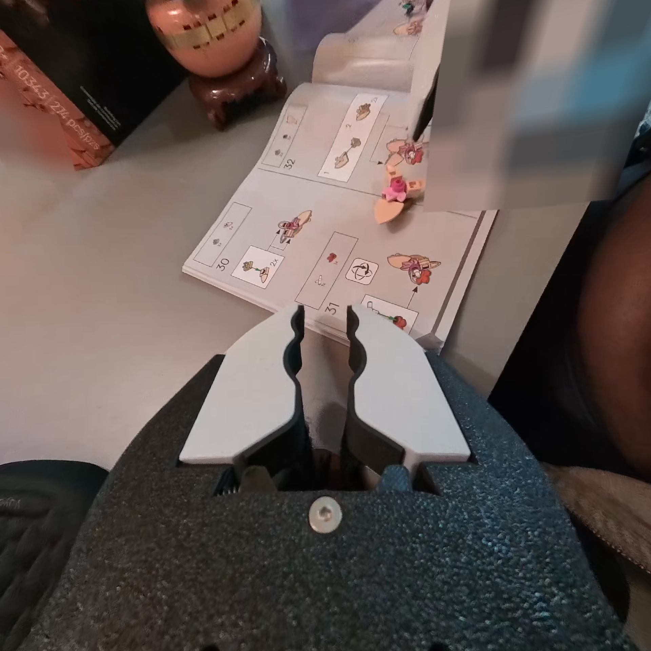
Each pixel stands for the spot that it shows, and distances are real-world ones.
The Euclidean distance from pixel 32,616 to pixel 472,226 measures 285 millimeters.
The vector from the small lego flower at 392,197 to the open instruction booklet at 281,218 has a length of 77 millimeters.
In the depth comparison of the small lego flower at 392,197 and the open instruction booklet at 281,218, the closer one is the small lego flower.
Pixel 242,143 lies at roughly 231 millimeters from the camera.
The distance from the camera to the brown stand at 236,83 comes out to 218 millimeters.
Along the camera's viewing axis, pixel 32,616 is 119 millimeters out.
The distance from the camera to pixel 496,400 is 223 millimeters.
